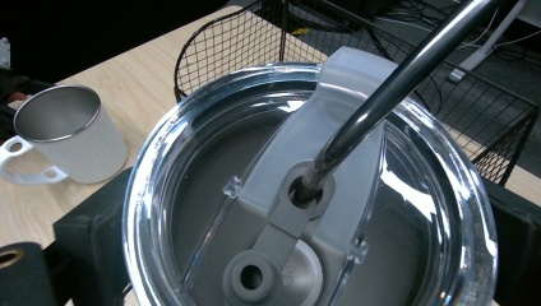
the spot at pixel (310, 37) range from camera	167 cm
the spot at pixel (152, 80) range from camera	49 cm
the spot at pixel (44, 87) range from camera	42 cm
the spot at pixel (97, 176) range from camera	35 cm
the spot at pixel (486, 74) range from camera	157 cm
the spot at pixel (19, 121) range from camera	30 cm
